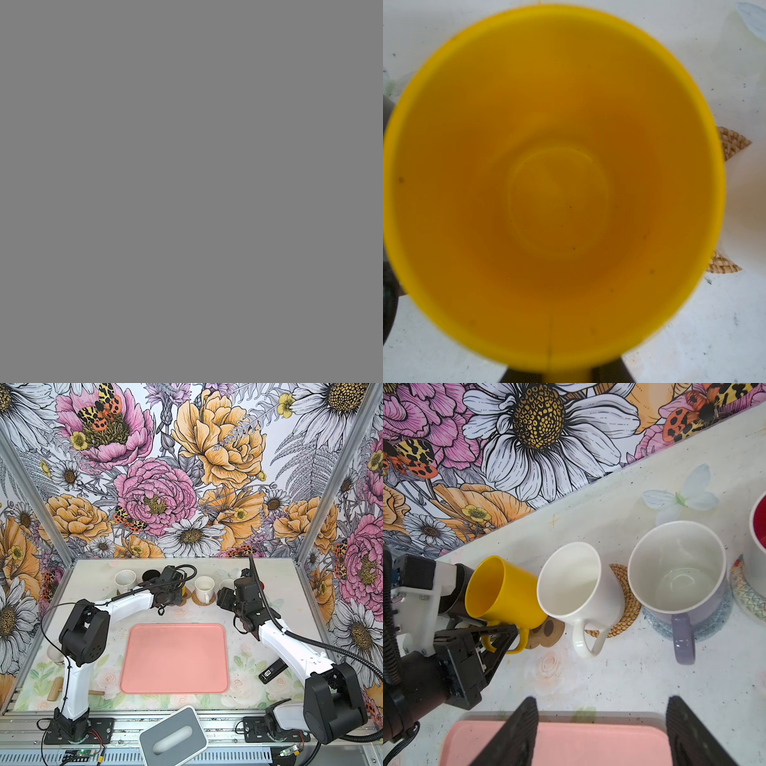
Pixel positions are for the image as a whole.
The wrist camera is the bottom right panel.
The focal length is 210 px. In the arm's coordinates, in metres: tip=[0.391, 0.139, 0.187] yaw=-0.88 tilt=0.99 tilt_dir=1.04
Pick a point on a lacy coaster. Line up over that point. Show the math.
Lacy coaster: at (758, 605)
Going straight down, the gripper lands at: (674, 698)
Offset right in the picture ≈ 0.101 m
Offset up in the picture ≈ 0.083 m
Picture right, in the arm's axes = (cos(yaw), sin(yaw)) = (cos(-0.88), sin(-0.88)) = (0.637, -0.771)
Picture up, in the arm's axes = (-sin(yaw), cos(yaw)) = (0.771, 0.637)
Move = offset right * picture right + offset up * picture up = 0.101 * (0.637, -0.771) + 0.083 * (0.771, 0.637) = (0.128, -0.025) m
Target = tip + move = (0.391, 0.139) + (0.128, -0.025) = (0.519, 0.114) m
Length of the move = sqrt(0.128^2 + (-0.025)^2) = 0.130 m
Already lined up (within 0.02 m)? 0.130 >= 0.02, so no
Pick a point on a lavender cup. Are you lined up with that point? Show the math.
Lavender cup: at (677, 568)
Going straight down, the gripper lands at: (674, 698)
Offset right in the picture ≈ 0.027 m
Offset up in the picture ≈ 0.140 m
Picture right, in the arm's axes = (cos(yaw), sin(yaw)) = (cos(-0.88), sin(-0.88)) = (0.637, -0.771)
Picture up, in the arm's axes = (-sin(yaw), cos(yaw)) = (0.771, 0.637)
Move = offset right * picture right + offset up * picture up = 0.027 * (0.637, -0.771) + 0.140 * (0.771, 0.637) = (0.125, 0.068) m
Target = tip + move = (0.391, 0.139) + (0.125, 0.068) = (0.516, 0.207) m
Length of the move = sqrt(0.125^2 + 0.068^2) = 0.142 m
Lined up (within 0.02 m)? 0.142 >= 0.02, so no
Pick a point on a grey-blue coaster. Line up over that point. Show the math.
Grey-blue coaster: at (712, 628)
Going straight down, the gripper lands at: (674, 698)
Offset right in the picture ≈ 0.053 m
Offset up in the picture ≈ 0.066 m
Picture right, in the arm's axes = (cos(yaw), sin(yaw)) = (cos(-0.88), sin(-0.88)) = (0.637, -0.771)
Picture up, in the arm's axes = (-sin(yaw), cos(yaw)) = (0.771, 0.637)
Move = offset right * picture right + offset up * picture up = 0.053 * (0.637, -0.771) + 0.066 * (0.771, 0.637) = (0.085, 0.001) m
Target = tip + move = (0.391, 0.139) + (0.085, 0.001) = (0.476, 0.140) m
Length of the move = sqrt(0.085^2 + 0.001^2) = 0.085 m
Already lined up (within 0.02 m)? 0.085 >= 0.02, so no
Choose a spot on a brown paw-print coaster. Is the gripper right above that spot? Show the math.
Brown paw-print coaster: at (549, 632)
Going straight down, the gripper lands at: (674, 698)
Offset right in the picture ≈ -0.177 m
Offset up in the picture ≈ 0.088 m
Picture right, in the arm's axes = (cos(yaw), sin(yaw)) = (cos(-0.88), sin(-0.88)) = (0.637, -0.771)
Picture up, in the arm's axes = (-sin(yaw), cos(yaw)) = (0.771, 0.637)
Move = offset right * picture right + offset up * picture up = -0.177 * (0.637, -0.771) + 0.088 * (0.771, 0.637) = (-0.045, 0.193) m
Target = tip + move = (0.391, 0.139) + (-0.045, 0.193) = (0.346, 0.332) m
Length of the move = sqrt((-0.045)^2 + 0.193^2) = 0.198 m
Lined up (within 0.02 m)? 0.198 >= 0.02, so no
